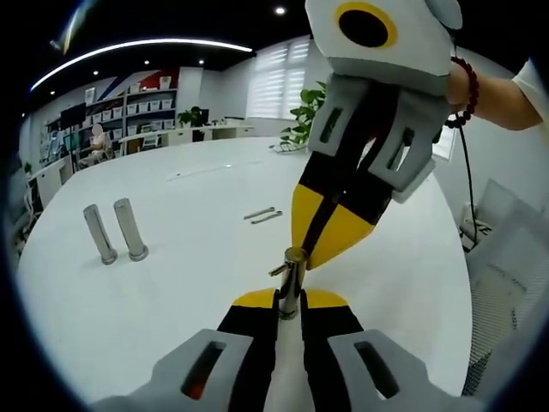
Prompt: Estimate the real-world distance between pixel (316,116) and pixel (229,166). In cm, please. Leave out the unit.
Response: 40.1

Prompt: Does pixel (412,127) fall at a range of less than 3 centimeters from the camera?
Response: Nope

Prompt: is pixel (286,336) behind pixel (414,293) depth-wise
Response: Nope

